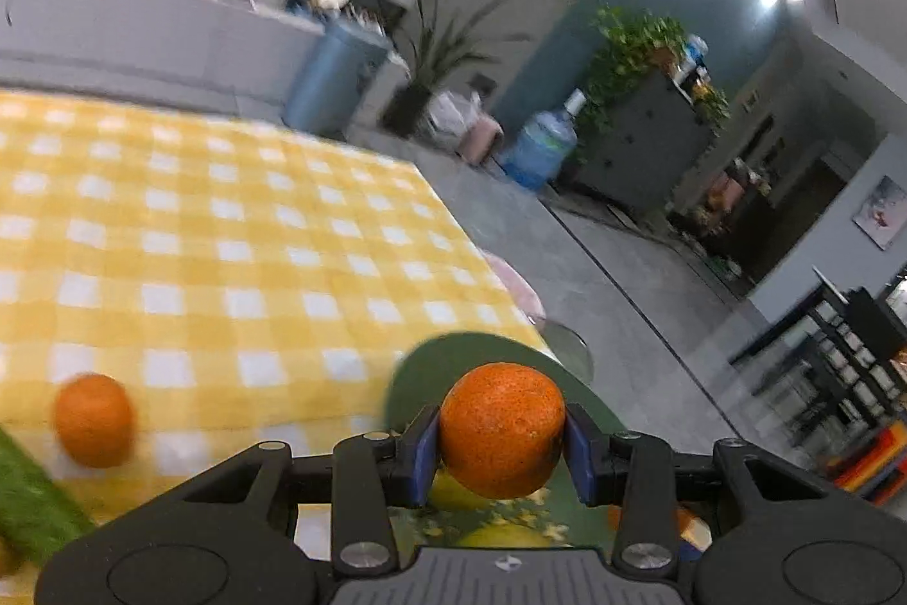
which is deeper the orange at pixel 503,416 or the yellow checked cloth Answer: yellow checked cloth
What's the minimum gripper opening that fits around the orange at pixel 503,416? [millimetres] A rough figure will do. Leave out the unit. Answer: 34
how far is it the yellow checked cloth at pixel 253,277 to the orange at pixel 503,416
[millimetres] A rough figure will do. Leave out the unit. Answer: 255
